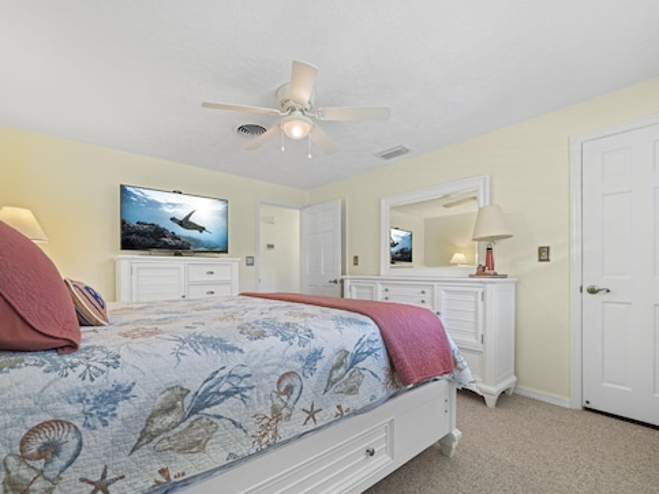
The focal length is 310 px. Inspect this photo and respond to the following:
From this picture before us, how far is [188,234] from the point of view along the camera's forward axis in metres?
3.51

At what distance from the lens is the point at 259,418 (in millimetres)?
907

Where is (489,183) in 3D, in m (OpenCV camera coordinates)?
(1.42, -0.56, 3.05)

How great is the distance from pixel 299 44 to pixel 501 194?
2.16 metres

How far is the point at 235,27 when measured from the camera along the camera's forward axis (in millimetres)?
1652

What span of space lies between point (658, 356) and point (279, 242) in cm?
460

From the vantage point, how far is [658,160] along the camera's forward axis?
2.32 m

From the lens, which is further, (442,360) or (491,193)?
(491,193)

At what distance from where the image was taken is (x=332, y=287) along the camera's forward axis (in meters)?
4.37

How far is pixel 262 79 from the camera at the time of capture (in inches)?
81.6

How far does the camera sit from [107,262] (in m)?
3.02

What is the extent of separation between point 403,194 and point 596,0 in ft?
6.97

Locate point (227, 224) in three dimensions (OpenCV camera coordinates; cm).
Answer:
(-134, -28, 388)

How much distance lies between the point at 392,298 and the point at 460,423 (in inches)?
50.2

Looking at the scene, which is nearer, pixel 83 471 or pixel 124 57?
pixel 83 471

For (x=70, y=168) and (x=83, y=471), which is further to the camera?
(x=70, y=168)

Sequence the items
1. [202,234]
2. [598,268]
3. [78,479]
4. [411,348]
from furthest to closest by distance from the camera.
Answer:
[202,234] → [598,268] → [411,348] → [78,479]

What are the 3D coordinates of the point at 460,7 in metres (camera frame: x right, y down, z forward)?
(0.62, -1.16, 1.66)

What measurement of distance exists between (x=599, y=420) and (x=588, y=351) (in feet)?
1.54

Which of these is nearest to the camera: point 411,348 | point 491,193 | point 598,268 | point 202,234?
point 411,348

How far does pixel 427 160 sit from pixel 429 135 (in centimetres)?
44

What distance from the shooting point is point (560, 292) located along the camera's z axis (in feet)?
8.64

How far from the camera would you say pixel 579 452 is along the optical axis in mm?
1860
